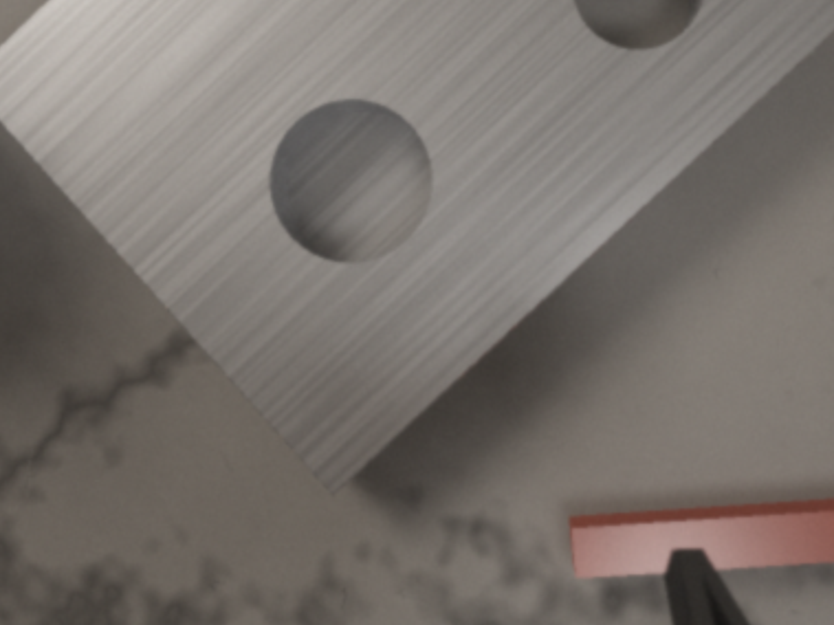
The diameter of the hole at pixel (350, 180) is 32 mm.
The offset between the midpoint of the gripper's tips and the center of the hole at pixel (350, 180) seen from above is 51 mm.
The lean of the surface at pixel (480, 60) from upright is 90°.
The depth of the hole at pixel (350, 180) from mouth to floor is 15 mm.
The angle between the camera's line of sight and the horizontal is 84°.
